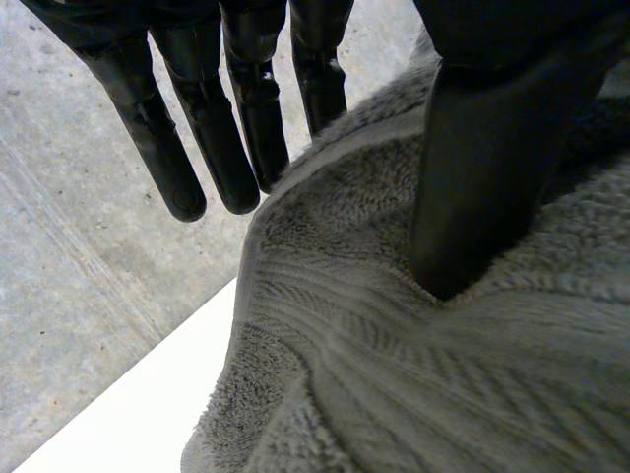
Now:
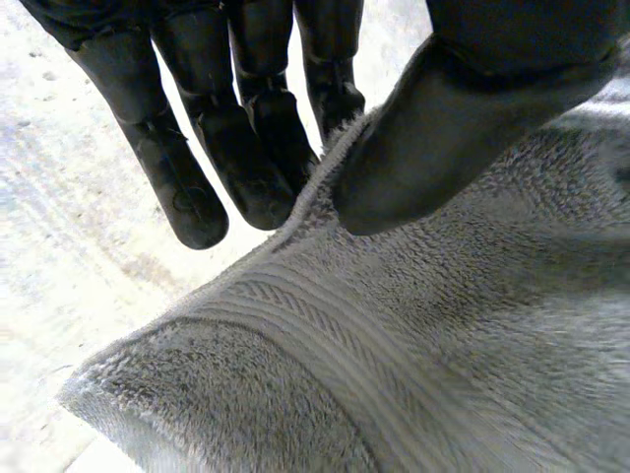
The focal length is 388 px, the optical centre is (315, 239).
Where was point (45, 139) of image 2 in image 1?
[34, 110]
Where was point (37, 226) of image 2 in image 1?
[12, 197]
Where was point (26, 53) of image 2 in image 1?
[25, 25]
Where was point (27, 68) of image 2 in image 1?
[24, 39]
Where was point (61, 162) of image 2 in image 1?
[48, 135]
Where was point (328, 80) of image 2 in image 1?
moved
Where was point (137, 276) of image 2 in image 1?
[117, 264]
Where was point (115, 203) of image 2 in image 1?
[102, 184]
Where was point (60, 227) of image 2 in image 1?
[37, 201]
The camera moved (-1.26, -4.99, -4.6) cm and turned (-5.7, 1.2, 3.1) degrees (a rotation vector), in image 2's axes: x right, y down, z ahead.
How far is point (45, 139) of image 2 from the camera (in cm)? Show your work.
Match in image 1: (34, 110)
Lens distortion: small
With the camera's turn undone = (34, 110) rotated by (5.7, -1.2, -3.1) degrees = (2, 80)
Shift in y = 80 − 139 = -59 px
Pixels from centre = 80 − 239 = -159 px
Depth = (focal length × move down − pixels from centre × move ahead) ÷ shift = (388 × (-4.99) − (-159) × (-4.6)) ÷ (-59) = (-1936.12 − 731.4) ÷ (-59) = -2667.52 ÷ (-59) = 45.2 cm
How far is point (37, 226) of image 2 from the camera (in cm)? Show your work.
Match in image 1: (12, 197)
Lens distortion: small
With the camera's turn undone = (12, 197) rotated by (5.7, -1.2, -3.1) degrees = (-9, 174)
Shift in y = 174 − 226 = -52 px
Pixels from centre = 174 − 239 = -65 px
Depth = (focal length × move down − pixels from centre × move ahead) ÷ shift = (388 × (-4.99) − (-65) × (-4.6)) ÷ (-52) = (-1936.12 − 299) ÷ (-52) = -2235.12 ÷ (-52) = 43.0 cm
